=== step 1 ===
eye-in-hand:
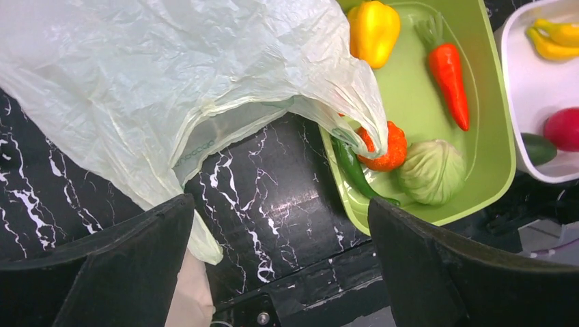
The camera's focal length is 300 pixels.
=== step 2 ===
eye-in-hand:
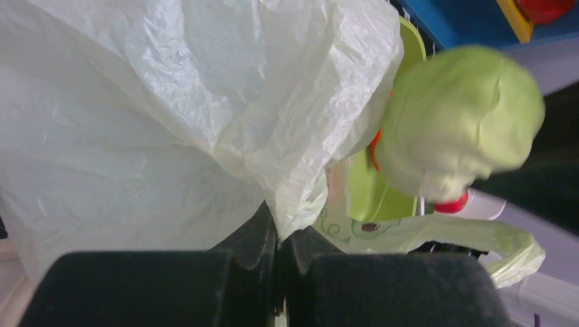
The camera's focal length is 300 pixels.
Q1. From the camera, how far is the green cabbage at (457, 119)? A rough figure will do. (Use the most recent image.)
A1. 0.15 m

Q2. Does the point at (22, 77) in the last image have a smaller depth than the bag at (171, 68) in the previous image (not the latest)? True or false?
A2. True

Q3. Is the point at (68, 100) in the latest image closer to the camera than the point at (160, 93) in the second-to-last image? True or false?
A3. True

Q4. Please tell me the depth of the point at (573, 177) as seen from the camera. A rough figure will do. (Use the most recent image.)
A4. 0.16 m

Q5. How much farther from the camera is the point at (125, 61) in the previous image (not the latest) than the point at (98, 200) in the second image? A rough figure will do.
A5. 0.05 m

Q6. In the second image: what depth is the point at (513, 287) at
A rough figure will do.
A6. 0.42 m

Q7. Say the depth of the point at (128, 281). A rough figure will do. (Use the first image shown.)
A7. 0.09 m

